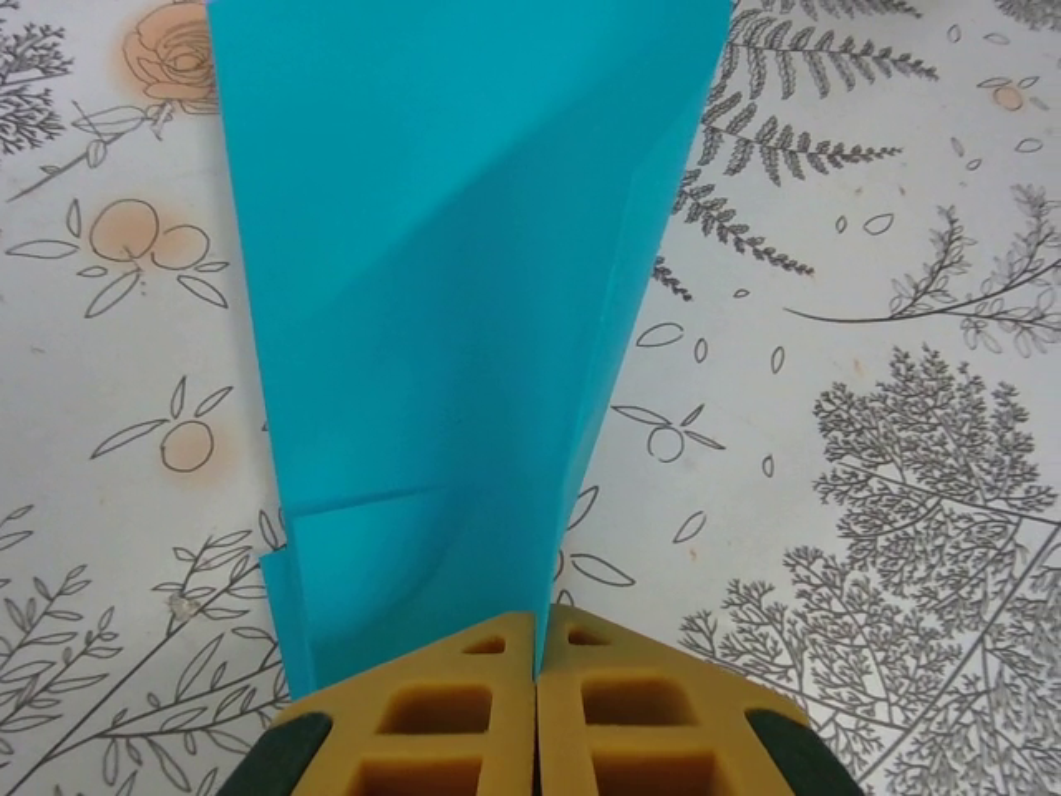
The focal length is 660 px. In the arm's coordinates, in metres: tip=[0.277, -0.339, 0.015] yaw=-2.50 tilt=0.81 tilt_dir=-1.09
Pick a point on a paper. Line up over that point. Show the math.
Paper: at (465, 315)
Spot straight below the gripper: (527, 641)
Error right in the image ≈ -0.010 m
Error up in the image ≈ 0.051 m
Image right, in the arm's axes = (cos(yaw), sin(yaw)) = (cos(-2.50), sin(-2.50)) = (-0.801, -0.598)
Image up, in the arm's axes = (-sin(yaw), cos(yaw)) = (0.598, -0.801)
Move = error right * image right + error up * image up = -0.010 * (-0.801, -0.598) + 0.051 * (0.598, -0.801) = (0.039, -0.035) m
Goal = tip + move = (0.277, -0.339) + (0.039, -0.035) = (0.316, -0.374) m
Length of the move = sqrt(0.039^2 + (-0.035)^2) = 0.052 m
Lined up to begin with (within 0.02 m)? 0.052 >= 0.02, so no
